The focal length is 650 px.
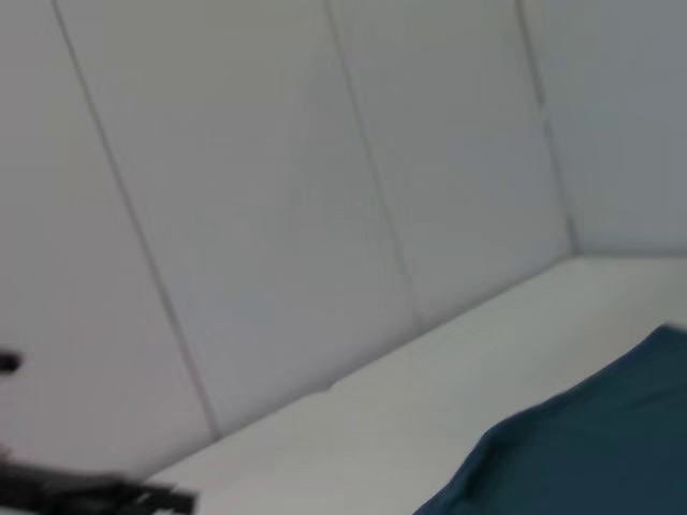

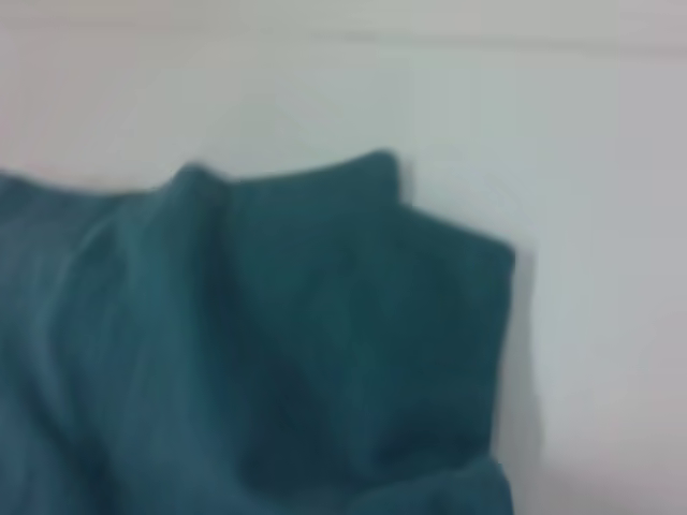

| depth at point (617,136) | 320 millimetres |
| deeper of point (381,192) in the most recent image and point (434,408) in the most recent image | point (381,192) in the most recent image |
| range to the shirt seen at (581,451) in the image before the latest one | 627 millimetres |
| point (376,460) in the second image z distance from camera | 270 millimetres |
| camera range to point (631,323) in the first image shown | 895 millimetres |
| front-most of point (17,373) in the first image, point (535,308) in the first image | point (17,373) in the first image |
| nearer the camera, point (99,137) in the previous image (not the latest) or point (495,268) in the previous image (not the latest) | point (99,137) in the previous image (not the latest) |
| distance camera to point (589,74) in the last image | 343 millimetres |
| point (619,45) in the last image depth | 348 millimetres |
